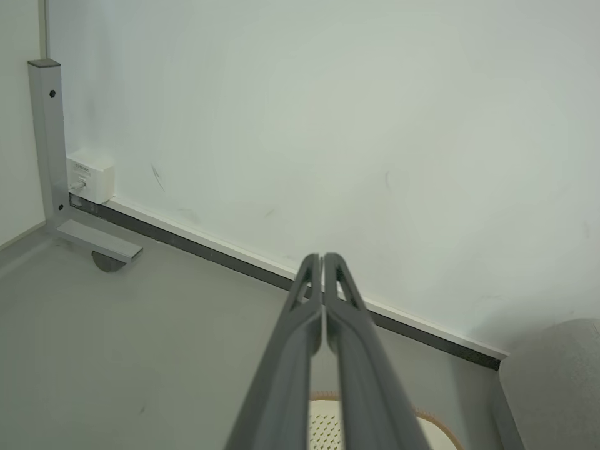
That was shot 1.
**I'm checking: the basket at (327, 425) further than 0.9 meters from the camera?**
Nope

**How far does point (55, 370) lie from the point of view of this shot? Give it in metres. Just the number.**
0.472

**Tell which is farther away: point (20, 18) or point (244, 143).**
point (244, 143)

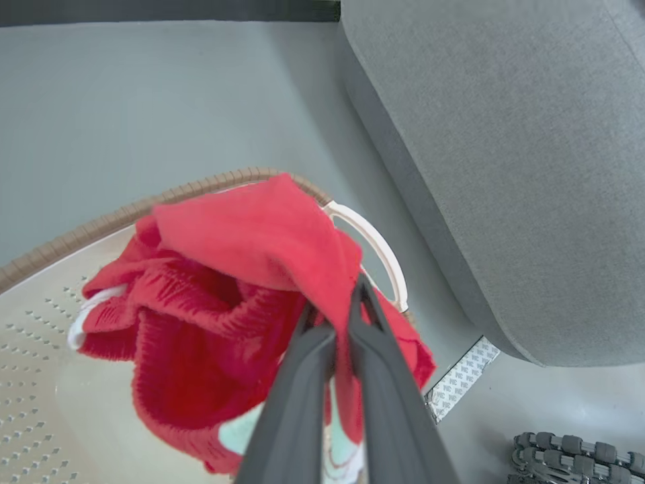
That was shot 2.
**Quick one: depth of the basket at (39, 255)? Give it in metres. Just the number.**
0.193

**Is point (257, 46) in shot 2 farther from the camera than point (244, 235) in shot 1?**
Nope

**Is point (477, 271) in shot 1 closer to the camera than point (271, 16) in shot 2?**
Nope

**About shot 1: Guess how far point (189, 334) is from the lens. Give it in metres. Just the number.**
0.602

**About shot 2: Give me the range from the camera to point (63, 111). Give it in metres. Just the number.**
0.363

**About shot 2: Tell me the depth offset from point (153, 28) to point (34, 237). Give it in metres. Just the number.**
-0.135

